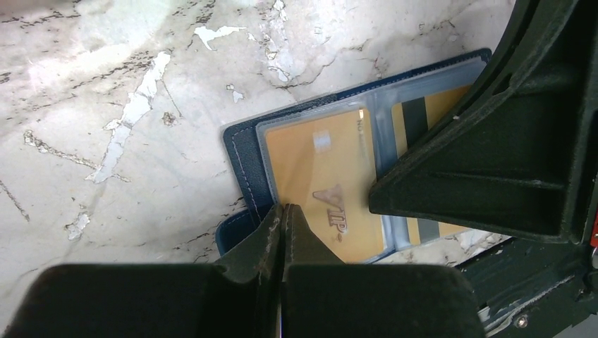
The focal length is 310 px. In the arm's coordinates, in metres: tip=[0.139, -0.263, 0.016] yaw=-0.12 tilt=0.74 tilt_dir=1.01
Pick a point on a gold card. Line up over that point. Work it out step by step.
Gold card: pixel (320, 149)
Where the gripper would land: (281, 206)
Gap right in the picture ≈ 0.018 m
Gap up in the picture ≈ 0.029 m
Picture right, in the arm's axes = (cos(yaw), sin(yaw)) = (cos(-0.12), sin(-0.12)) = (0.993, -0.120)
Picture up, in the arm's axes = (-sin(yaw), cos(yaw)) = (0.120, 0.993)
Move = gap right × picture right + gap up × picture up = 0.018 × (0.993, -0.120) + 0.029 × (0.120, 0.993) = (0.021, 0.027) m
Goal = tip + move = (0.139, -0.263) + (0.021, 0.027) = (0.160, -0.236) m
Length of the move = √(0.021² + 0.027²) = 0.034 m
Already lined up (within 0.02 m)? 0.034 ≥ 0.02, so no
